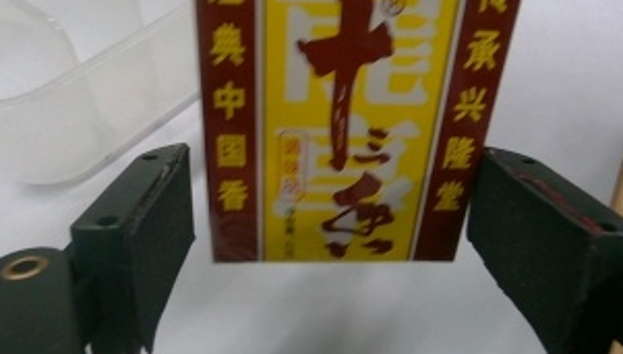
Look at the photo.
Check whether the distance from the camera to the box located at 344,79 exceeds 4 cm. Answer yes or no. yes
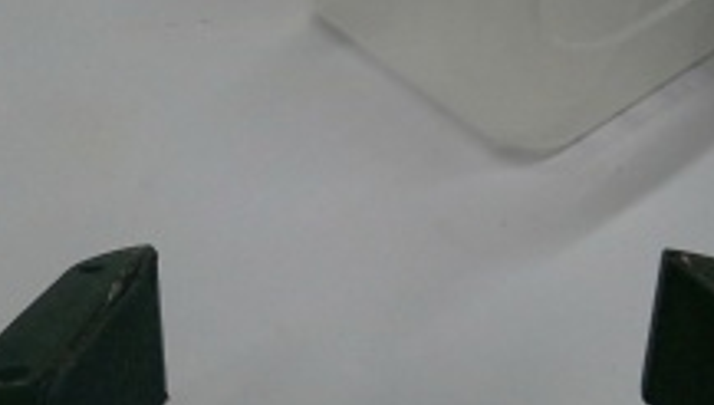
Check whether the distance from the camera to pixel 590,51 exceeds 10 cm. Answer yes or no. yes
